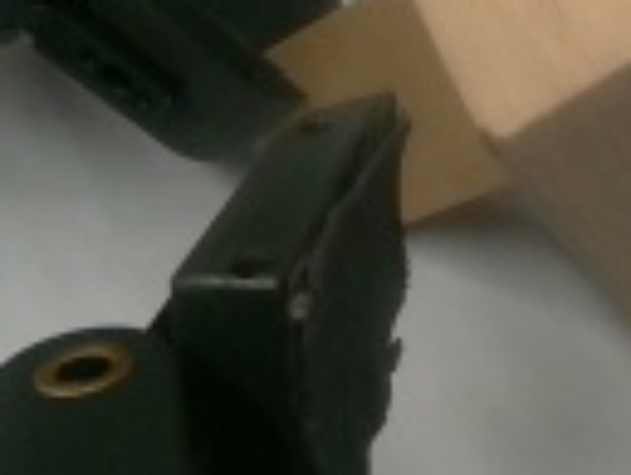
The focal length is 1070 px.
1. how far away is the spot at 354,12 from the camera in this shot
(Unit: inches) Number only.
7.5
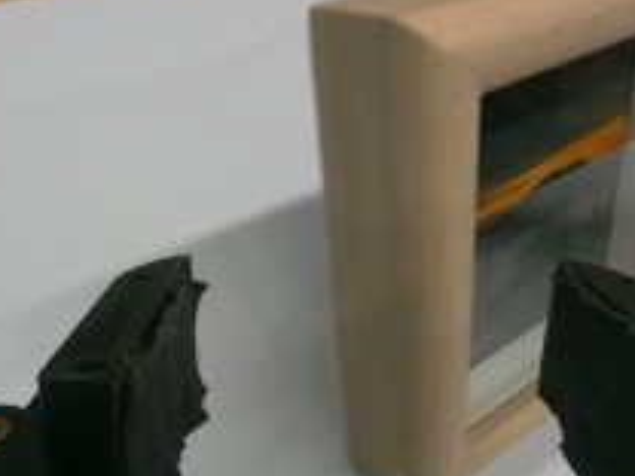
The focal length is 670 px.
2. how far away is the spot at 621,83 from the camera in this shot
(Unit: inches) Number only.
6.7
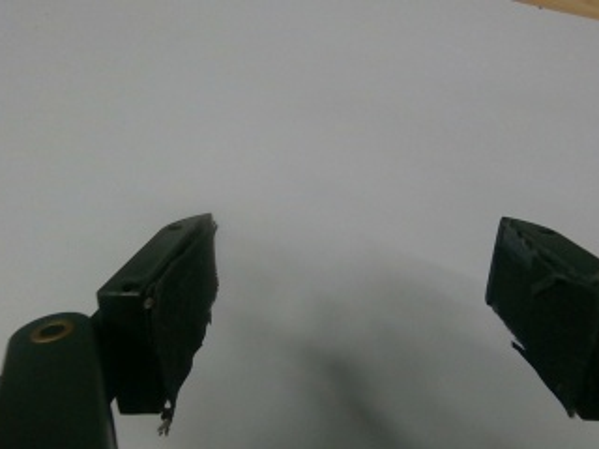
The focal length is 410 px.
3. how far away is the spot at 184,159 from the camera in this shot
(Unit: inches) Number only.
7.7
